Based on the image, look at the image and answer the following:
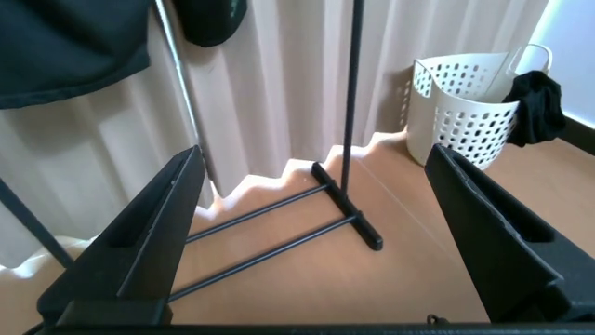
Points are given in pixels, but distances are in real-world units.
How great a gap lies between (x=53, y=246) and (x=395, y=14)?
1124mm

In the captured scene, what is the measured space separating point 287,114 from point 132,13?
0.639 metres

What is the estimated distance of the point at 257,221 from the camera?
102.1 cm

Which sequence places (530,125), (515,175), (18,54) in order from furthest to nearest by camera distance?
(515,175)
(530,125)
(18,54)

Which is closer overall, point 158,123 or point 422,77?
point 158,123

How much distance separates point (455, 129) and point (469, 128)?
4.0cm

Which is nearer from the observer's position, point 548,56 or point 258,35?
point 258,35

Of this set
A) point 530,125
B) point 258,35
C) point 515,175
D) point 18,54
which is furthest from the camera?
point 515,175

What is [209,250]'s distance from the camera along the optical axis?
94.4cm

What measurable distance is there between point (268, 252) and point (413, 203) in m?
0.523

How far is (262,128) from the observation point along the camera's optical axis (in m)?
0.976

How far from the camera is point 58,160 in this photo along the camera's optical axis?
30.49 inches

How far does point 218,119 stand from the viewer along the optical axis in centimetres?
89.2

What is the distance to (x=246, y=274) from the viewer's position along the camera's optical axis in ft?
2.877

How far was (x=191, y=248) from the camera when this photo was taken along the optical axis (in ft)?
3.130

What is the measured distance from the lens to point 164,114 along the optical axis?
2.661 feet

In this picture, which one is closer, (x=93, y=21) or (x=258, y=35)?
(x=93, y=21)

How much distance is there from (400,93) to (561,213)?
669mm

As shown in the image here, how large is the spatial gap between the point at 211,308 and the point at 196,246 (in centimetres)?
21.9

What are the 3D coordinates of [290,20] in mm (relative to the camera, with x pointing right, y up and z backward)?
(-9, 406, -843)

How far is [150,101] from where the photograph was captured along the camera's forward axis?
793 millimetres

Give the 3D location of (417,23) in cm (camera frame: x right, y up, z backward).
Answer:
(41.3, 47.7, -100.6)

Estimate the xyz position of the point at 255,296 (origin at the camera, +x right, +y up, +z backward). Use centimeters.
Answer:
(-10.5, -35.2, -82.8)
